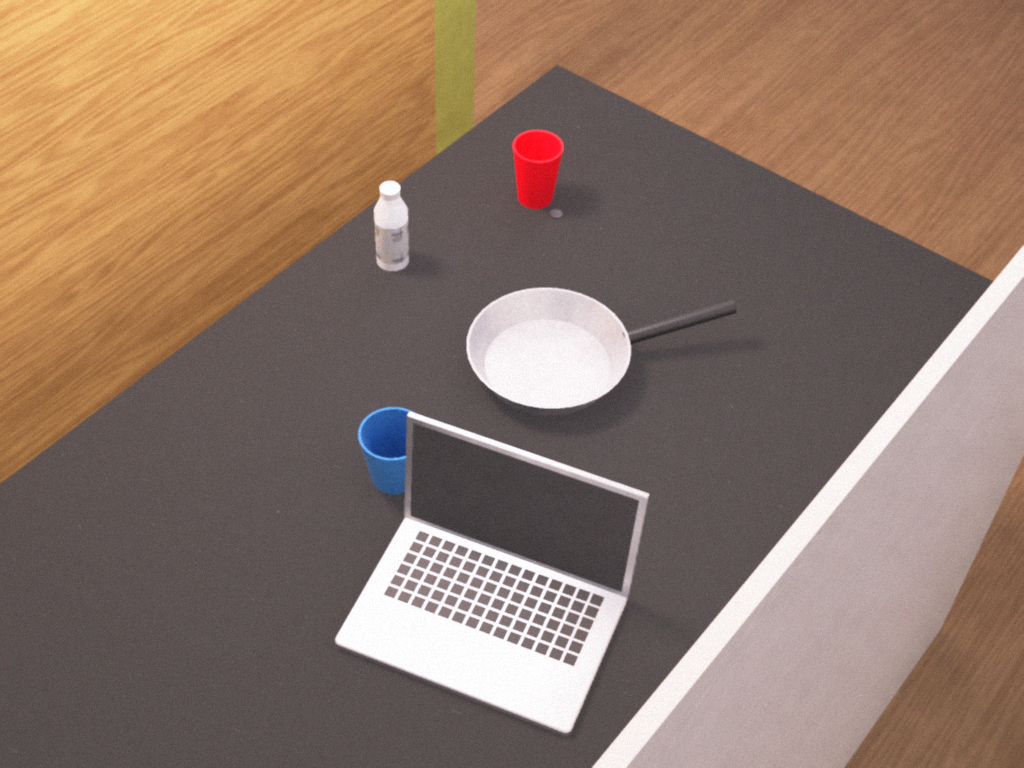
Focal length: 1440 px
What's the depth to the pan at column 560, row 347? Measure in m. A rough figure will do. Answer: About 2.2 meters.
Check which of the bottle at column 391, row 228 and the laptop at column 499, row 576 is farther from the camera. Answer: The bottle.
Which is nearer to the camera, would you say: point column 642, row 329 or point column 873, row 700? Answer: Point column 642, row 329.
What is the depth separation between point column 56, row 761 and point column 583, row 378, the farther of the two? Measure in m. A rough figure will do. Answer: About 0.4 meters.
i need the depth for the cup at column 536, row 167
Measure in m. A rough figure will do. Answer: About 2.3 meters.
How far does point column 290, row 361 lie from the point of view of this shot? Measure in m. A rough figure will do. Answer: About 2.1 meters.
